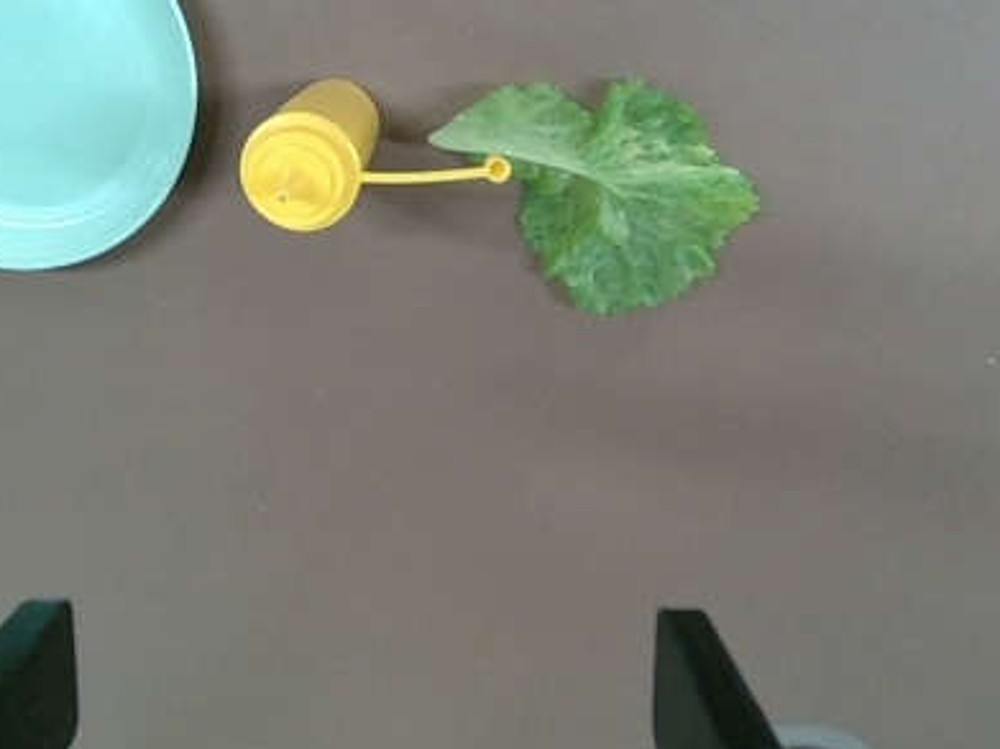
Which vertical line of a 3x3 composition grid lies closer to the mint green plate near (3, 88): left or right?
left
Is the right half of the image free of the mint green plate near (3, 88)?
yes
